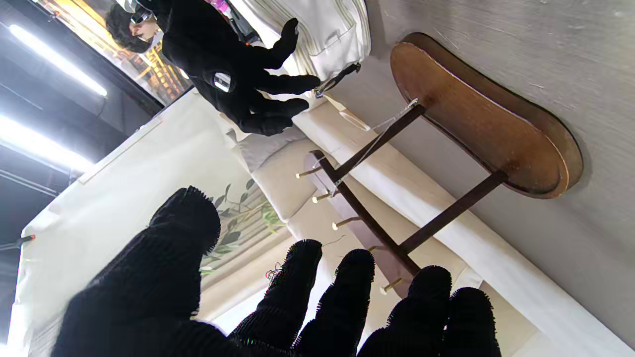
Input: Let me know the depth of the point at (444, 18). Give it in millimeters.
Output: 235 millimeters or so.
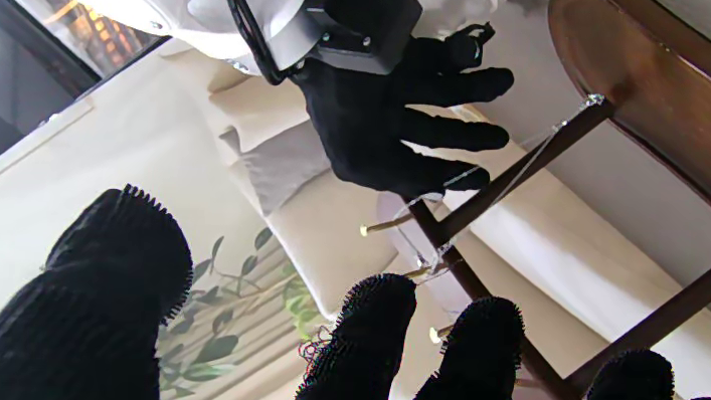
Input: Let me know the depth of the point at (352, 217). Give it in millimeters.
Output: 635 millimeters or so.
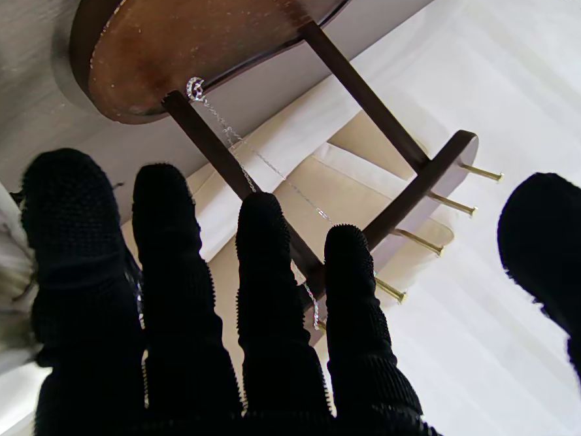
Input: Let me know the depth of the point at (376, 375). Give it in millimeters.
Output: 109 millimeters or so.
